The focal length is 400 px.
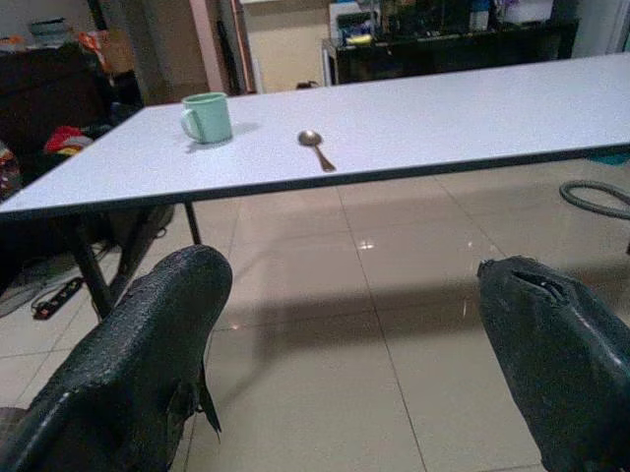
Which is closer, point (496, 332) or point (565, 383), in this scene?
point (565, 383)

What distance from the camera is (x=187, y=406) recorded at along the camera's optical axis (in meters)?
0.082

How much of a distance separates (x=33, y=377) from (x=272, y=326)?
26.60 inches

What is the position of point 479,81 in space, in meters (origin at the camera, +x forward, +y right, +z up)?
(0.903, 0.364, 0.356)

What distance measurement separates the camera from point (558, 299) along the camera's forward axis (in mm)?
74

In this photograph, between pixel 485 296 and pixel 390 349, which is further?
pixel 390 349

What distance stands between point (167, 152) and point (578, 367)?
2.305 ft

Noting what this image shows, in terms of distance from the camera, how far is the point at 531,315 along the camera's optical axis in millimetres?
78

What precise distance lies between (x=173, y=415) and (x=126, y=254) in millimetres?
792

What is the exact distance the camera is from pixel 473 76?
0.953 metres

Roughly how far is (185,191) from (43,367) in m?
0.976

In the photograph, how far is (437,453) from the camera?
0.838 meters

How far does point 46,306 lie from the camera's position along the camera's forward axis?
136.0 cm

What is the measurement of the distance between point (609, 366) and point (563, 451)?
0.019 meters

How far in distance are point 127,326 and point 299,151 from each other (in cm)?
56.5

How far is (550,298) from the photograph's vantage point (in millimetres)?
75

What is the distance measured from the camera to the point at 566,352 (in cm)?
6.9

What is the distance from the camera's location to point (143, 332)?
0.065 meters

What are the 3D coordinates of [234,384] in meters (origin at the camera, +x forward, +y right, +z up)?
(1.024, -0.217, -0.378)

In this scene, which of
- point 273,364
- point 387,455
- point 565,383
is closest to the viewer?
point 565,383

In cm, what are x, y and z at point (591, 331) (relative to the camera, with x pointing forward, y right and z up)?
(6.6, 4.5, -1.6)

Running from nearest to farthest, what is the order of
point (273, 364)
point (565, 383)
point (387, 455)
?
point (565, 383) < point (387, 455) < point (273, 364)

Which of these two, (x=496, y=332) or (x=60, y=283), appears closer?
(x=496, y=332)
